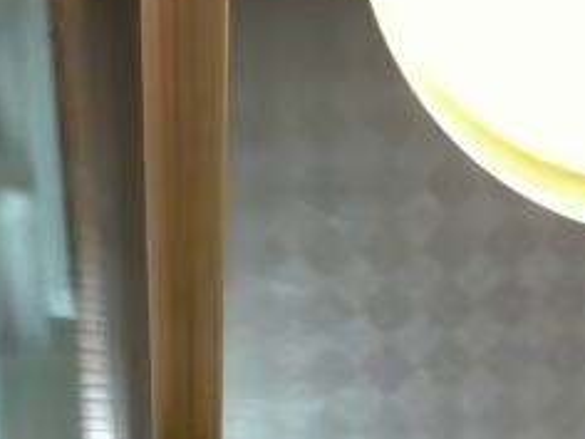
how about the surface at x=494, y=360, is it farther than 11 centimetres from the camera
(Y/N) Y
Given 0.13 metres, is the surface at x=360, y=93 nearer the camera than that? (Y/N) N
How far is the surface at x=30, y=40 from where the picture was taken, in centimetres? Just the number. 19.7
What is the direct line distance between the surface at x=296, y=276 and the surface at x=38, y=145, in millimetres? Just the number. 79
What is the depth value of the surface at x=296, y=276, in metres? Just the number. 0.226
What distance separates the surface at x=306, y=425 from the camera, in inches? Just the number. 9.2
